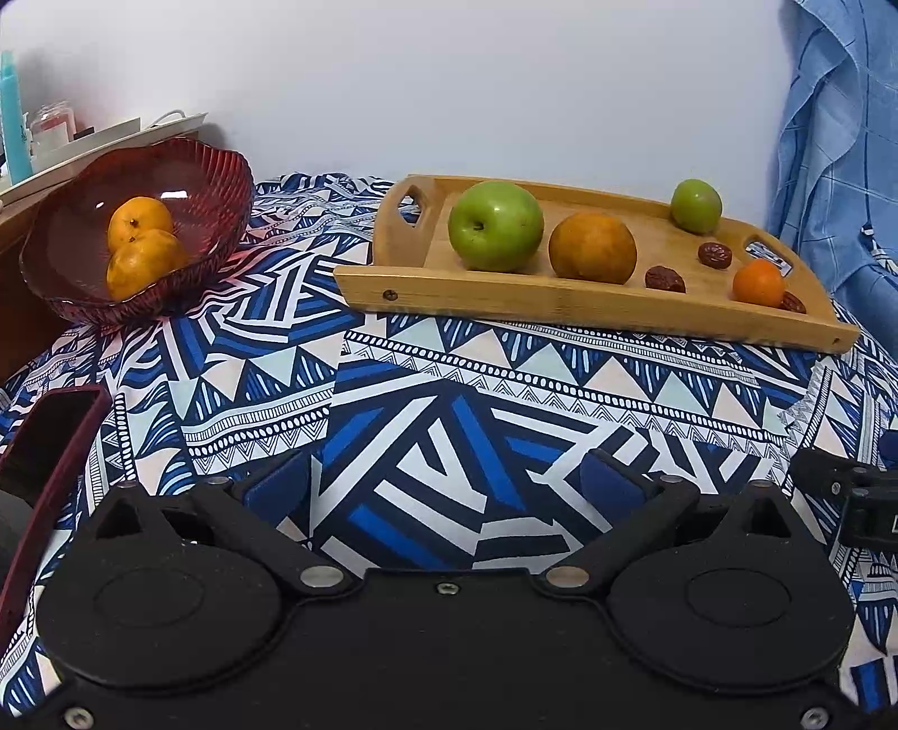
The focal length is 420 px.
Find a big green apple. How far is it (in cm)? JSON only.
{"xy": [495, 226], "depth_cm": 22.4}
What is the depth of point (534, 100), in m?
0.503
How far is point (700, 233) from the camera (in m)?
0.375
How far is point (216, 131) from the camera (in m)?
0.527
